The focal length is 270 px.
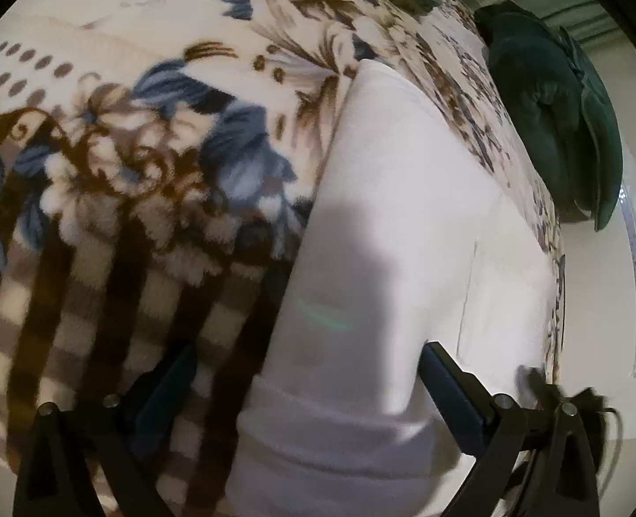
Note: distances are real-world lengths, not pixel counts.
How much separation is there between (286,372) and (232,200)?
0.067 metres

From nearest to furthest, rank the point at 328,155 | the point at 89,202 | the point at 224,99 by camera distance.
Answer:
1. the point at 89,202
2. the point at 224,99
3. the point at 328,155

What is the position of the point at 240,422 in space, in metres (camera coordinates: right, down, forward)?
(-0.029, 0.062, 0.086)

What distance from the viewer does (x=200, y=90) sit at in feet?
0.305

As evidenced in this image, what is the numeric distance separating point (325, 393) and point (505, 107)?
0.636 meters

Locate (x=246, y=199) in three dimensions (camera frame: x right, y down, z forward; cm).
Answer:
(-2.8, -2.3, 10.1)

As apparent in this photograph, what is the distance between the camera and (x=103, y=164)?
0.071 meters

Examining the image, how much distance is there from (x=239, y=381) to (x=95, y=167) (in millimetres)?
98

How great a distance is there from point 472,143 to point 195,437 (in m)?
0.322

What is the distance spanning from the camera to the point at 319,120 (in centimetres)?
12.5

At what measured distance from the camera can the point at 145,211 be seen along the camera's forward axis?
8.0 cm

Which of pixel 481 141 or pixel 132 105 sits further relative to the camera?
pixel 481 141

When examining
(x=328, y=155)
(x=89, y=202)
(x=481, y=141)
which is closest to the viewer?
(x=89, y=202)

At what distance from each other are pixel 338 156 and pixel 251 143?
40mm

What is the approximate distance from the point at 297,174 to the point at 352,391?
0.091m

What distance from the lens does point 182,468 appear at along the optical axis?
0.074m

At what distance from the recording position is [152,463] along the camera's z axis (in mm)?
67

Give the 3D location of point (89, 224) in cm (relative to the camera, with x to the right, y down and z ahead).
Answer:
(-7.9, -1.2, 6.8)

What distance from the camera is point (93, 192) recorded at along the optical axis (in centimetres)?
6.9

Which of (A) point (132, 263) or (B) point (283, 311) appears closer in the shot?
(A) point (132, 263)

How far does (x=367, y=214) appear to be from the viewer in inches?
4.22

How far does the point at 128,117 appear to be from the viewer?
7.6cm

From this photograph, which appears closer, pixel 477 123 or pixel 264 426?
pixel 264 426
